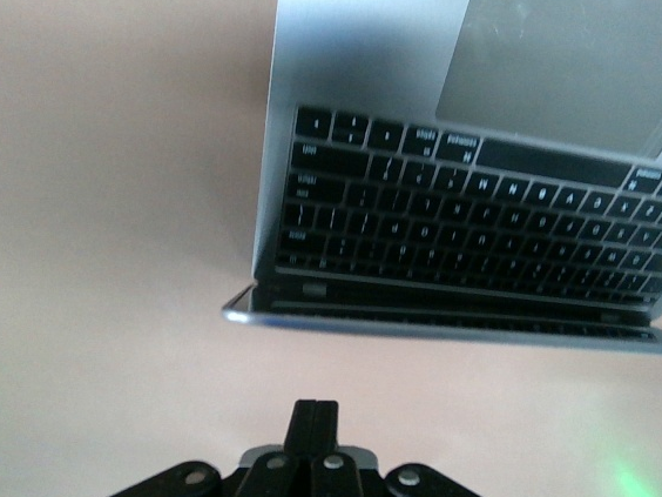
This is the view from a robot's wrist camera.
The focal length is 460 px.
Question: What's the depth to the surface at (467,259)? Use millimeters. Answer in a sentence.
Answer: The depth of the surface at (467,259) is 289 mm.

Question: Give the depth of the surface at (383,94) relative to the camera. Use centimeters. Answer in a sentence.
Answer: The camera sees the surface at (383,94) at a depth of 22.6 cm.

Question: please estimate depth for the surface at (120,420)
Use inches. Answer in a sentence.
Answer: The estimated depth of the surface at (120,420) from the camera is 14.8 in.

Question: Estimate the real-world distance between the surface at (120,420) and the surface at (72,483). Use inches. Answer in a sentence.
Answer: The 3D distance between the surface at (120,420) and the surface at (72,483) comes to 4.7 in.

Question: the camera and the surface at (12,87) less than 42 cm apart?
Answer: yes

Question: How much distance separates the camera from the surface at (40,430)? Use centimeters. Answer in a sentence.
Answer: The z-distance from the camera to the surface at (40,430) is 37.9 cm.

